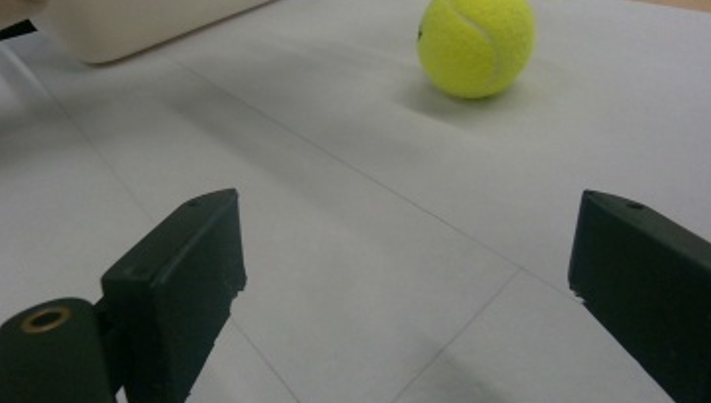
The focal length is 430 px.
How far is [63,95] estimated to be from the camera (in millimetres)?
332

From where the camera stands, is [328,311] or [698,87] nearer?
[328,311]

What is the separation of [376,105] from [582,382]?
0.624 feet

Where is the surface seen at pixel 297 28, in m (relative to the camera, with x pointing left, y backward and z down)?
(0.052, -0.381, -0.155)

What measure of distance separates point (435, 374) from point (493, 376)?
0.019 m

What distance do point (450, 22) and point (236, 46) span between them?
0.697 feet

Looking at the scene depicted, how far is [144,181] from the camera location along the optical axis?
0.238 metres

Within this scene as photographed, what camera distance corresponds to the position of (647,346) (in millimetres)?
78

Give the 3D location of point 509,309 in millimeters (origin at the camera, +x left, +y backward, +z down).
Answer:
(-56, -153, 39)

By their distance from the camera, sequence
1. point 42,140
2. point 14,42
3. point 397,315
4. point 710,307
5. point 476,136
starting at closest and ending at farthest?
1. point 710,307
2. point 397,315
3. point 476,136
4. point 42,140
5. point 14,42

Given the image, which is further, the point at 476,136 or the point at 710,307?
the point at 476,136

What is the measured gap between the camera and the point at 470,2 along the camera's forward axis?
0.717 feet

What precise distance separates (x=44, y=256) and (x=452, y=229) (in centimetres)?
19.0

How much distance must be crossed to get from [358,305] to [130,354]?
0.340 feet

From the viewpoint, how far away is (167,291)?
67 mm

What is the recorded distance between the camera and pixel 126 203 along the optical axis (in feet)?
0.743

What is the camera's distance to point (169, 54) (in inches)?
14.47

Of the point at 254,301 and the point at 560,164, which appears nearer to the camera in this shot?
the point at 254,301

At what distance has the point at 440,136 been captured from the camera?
0.236 metres

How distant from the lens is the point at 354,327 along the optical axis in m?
0.156

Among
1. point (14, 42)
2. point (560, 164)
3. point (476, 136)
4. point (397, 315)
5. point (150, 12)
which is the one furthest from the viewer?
point (14, 42)

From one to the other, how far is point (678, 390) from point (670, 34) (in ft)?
1.041

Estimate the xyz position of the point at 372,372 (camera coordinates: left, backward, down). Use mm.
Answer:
(-6, -143, 57)
